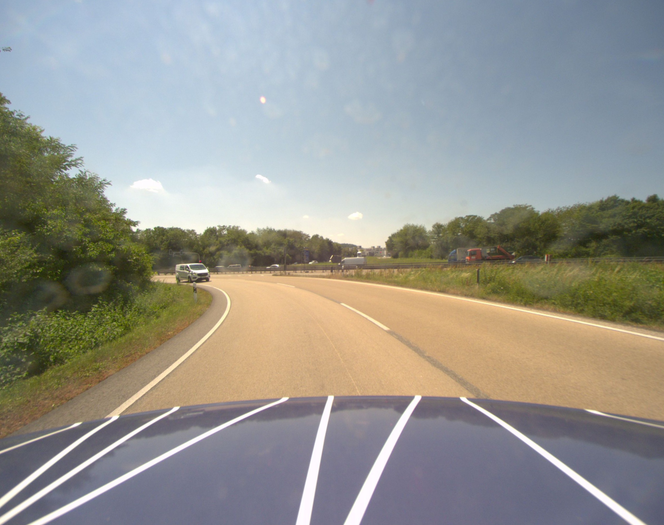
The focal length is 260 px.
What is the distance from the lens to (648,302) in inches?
208

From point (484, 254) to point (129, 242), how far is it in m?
44.7

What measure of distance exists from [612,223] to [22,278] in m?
79.2

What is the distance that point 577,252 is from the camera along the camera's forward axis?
185 ft

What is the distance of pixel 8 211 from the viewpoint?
719 cm

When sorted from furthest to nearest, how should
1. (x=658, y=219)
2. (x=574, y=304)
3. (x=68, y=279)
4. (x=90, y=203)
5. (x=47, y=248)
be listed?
(x=658, y=219) → (x=90, y=203) → (x=68, y=279) → (x=47, y=248) → (x=574, y=304)

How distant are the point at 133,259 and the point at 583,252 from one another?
252ft

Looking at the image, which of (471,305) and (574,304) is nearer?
(574,304)

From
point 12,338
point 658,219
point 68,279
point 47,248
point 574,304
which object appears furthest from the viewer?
point 658,219

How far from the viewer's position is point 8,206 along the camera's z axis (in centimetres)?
715

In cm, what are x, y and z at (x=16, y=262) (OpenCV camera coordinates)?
(-793, 1, 645)

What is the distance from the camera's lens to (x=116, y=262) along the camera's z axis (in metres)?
10.7

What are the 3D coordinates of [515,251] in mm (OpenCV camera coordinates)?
(28635, -1713, 40323)

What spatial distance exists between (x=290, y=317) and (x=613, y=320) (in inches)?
306

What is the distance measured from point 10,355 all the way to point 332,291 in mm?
10825

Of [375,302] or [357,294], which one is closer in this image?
[375,302]

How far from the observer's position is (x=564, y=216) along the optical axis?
59.3 metres

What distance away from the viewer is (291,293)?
14230 millimetres

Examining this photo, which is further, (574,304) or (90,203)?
(90,203)

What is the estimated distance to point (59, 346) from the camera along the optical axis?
19.5 feet

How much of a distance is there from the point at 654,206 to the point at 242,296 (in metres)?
77.4

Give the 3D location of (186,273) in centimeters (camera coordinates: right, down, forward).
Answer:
(-1514, 114, 2673)

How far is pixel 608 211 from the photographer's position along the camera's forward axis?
54.6m
